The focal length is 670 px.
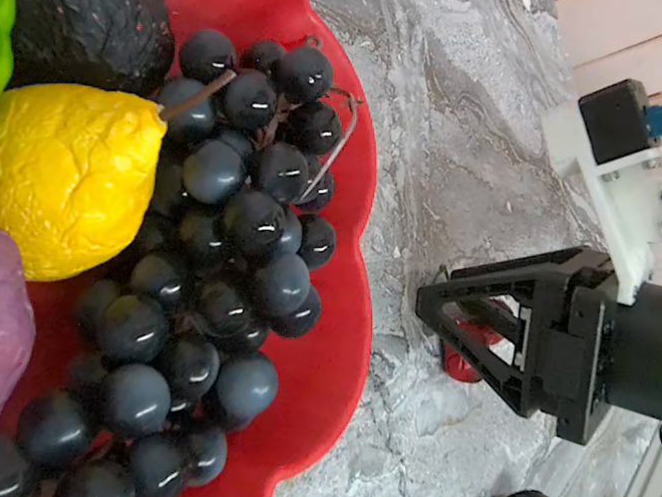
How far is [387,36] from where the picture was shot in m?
0.386

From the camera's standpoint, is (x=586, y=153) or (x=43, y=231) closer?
(x=43, y=231)

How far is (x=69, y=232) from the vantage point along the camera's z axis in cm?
18.3

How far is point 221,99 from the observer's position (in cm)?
21.5

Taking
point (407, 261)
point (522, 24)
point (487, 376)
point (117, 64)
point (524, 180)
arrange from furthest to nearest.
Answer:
point (522, 24), point (524, 180), point (407, 261), point (487, 376), point (117, 64)

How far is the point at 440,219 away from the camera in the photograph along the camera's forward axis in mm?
401

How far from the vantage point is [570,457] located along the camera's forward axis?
1.574 feet

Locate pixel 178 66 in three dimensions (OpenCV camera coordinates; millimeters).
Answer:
(-51, -58, 232)

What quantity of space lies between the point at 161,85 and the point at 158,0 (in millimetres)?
25

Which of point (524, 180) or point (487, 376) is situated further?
point (524, 180)

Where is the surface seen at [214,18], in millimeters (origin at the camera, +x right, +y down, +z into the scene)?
(-44, -83, 261)

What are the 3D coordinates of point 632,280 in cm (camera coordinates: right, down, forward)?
(13.5, 1.3, 29.2)

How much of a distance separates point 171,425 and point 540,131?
412 mm

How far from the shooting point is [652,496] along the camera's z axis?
57.8 centimetres

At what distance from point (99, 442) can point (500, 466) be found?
0.924 ft

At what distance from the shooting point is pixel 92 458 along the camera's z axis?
18.6cm

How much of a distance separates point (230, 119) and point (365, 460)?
17.4cm

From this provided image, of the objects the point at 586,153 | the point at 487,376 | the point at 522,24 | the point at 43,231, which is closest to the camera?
the point at 43,231

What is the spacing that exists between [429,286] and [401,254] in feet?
0.076

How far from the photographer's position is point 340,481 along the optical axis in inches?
12.10

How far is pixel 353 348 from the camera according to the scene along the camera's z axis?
0.826ft

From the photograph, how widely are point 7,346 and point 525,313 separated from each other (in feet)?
0.748

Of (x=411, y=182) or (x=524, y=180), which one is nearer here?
(x=411, y=182)
